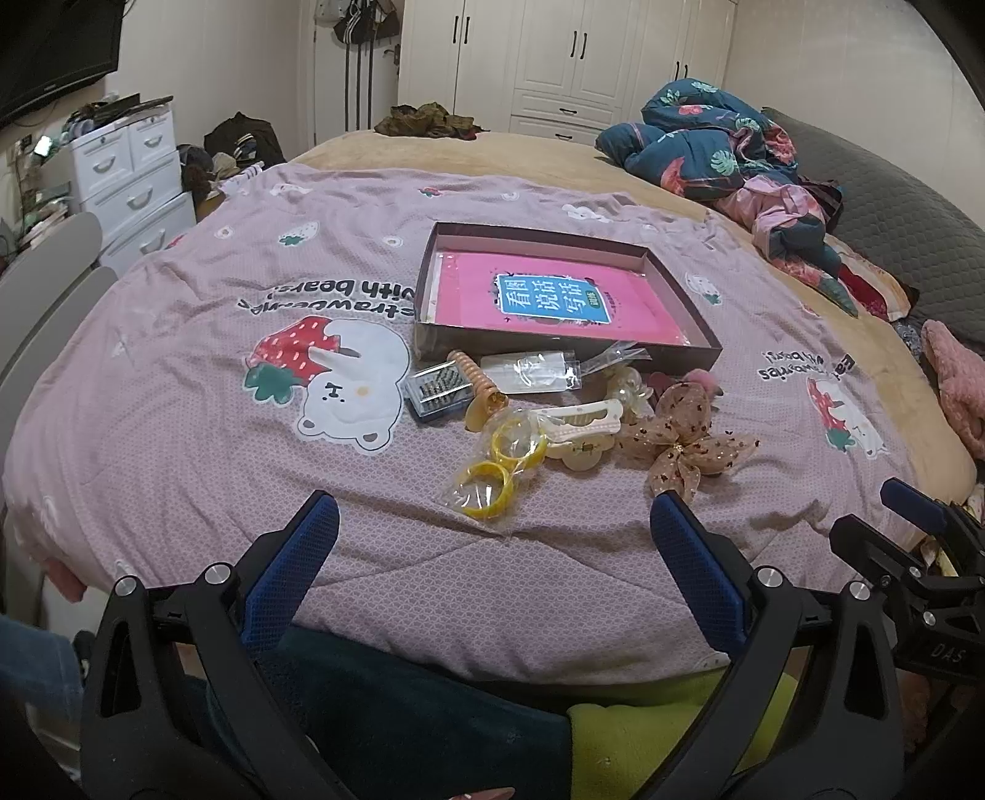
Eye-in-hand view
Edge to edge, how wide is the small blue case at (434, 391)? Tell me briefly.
Something like 0.049 metres.

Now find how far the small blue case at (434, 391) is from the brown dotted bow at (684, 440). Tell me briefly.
Estimated: 0.195 metres.

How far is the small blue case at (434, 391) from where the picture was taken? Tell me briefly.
0.273 metres.

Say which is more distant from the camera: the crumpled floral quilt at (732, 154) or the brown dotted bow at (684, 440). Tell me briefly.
The crumpled floral quilt, it's more distant.

